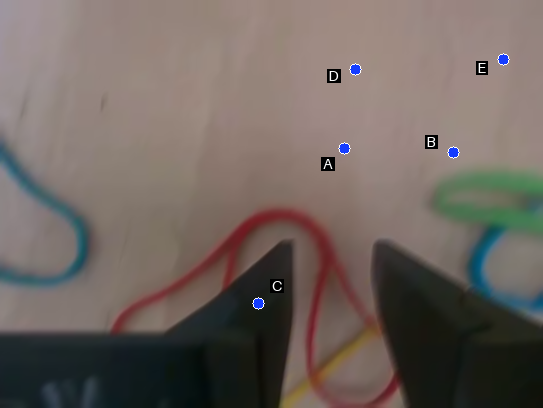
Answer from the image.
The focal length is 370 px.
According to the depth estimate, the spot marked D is 5 in from the camera.
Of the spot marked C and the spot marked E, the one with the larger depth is the spot marked E.
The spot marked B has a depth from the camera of 5 in.
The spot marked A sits 5 in from the camera.
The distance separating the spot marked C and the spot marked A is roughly 3 in.
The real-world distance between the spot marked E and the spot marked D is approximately 2 in.
